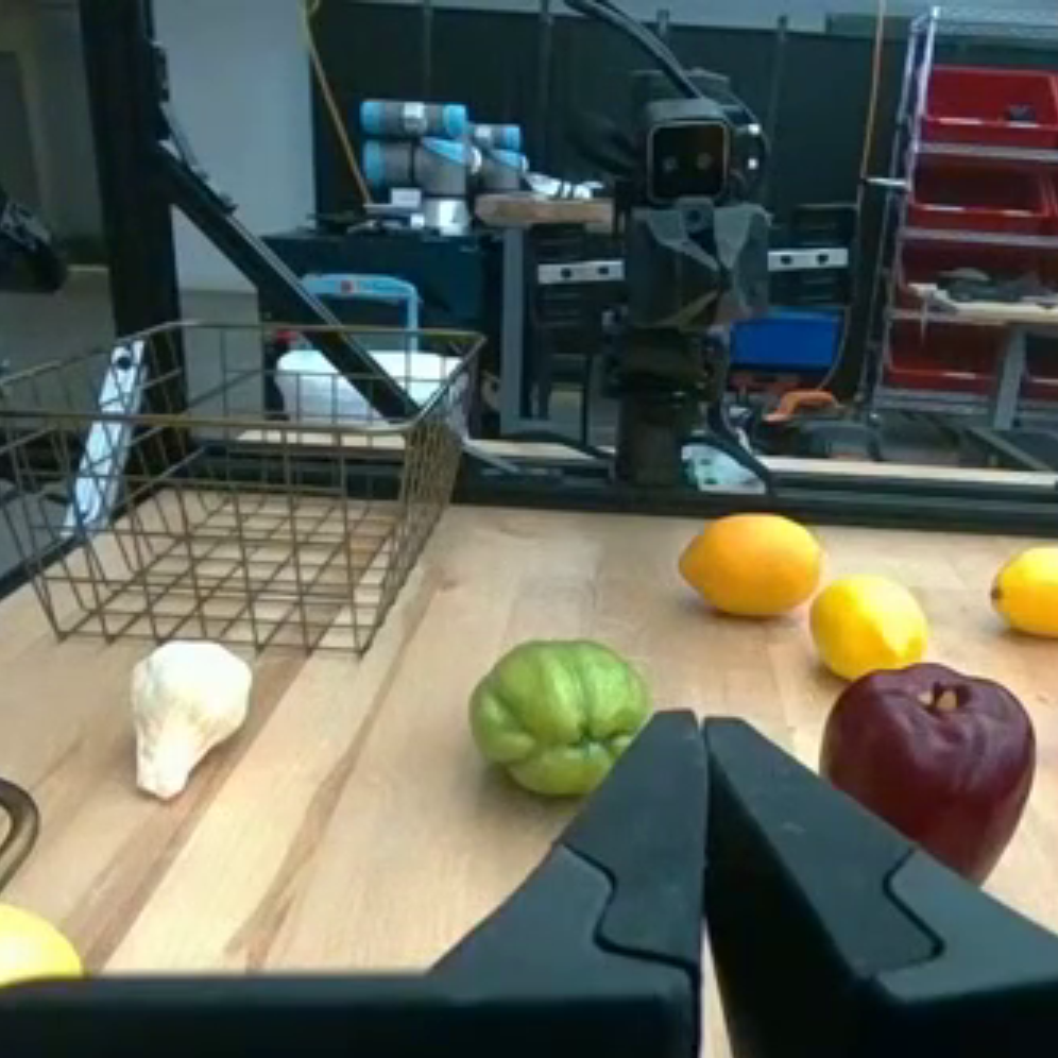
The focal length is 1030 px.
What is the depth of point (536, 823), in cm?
39.8
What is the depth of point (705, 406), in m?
0.769
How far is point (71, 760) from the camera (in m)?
0.422
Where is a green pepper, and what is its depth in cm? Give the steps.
Pixel: (562, 702)
Endpoints: (507, 774), (608, 647)
Span in the image = sqrt((608 - 507)^2 + (774 - 647)^2) = 162 px
True span: about 6.4 cm
Distance from the camera = focal length * true span / span in the image = 1030 * 6.4 / 162 = 40.7 cm
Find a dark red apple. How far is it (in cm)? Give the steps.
Pixel: (932, 731)
Endpoints: (847, 691), (1022, 807)
Span in the image = sqrt((1022 - 847)^2 + (807 - 691)^2) = 210 px
True span: about 6.6 cm
Distance from the camera = focal length * true span / span in the image = 1030 * 6.6 / 210 = 32.4 cm
